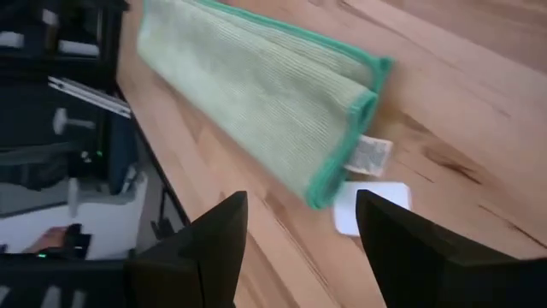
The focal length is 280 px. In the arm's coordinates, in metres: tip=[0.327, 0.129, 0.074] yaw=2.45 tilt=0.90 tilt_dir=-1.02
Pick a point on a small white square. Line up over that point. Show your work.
Small white square: at (346, 210)
Spot straight below the gripper: (403, 177)
Error right in the image ≈ -0.037 m
Error up in the image ≈ -0.028 m
Image right, in the arm's axes = (cos(yaw), sin(yaw)) = (cos(2.45), sin(2.45)) = (-0.770, 0.638)
Image up, in the arm's axes = (-sin(yaw), cos(yaw)) = (-0.638, -0.770)
Move = error right × image right + error up × image up = -0.037 × (-0.770, 0.638) + (-0.028) × (-0.638, -0.770) = (0.046, -0.002) m
Target = tip + move = (0.327, 0.129) + (0.046, -0.002) = (0.373, 0.127) m
Length of the move = √(0.046² + (-0.002)²) = 0.046 m
Lined up to begin with (within 0.02 m)? 0.046 ≥ 0.02, so no
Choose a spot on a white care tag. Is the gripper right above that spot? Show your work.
White care tag: at (368, 157)
Spot straight below the gripper: (403, 177)
Error right in the image ≈ -0.023 m
Error up in the image ≈ 0.010 m
Image right, in the arm's axes = (cos(yaw), sin(yaw)) = (cos(2.45), sin(2.45)) = (-0.770, 0.638)
Image up, in the arm's axes = (-sin(yaw), cos(yaw)) = (-0.638, -0.770)
Move = error right × image right + error up × image up = -0.023 × (-0.770, 0.638) + 0.010 × (-0.638, -0.770) = (0.011, -0.022) m
Target = tip + move = (0.327, 0.129) + (0.011, -0.022) = (0.338, 0.107) m
Length of the move = √(0.011² + (-0.022)²) = 0.025 m
Lined up (within 0.02 m)? 0.025 ≥ 0.02, so no
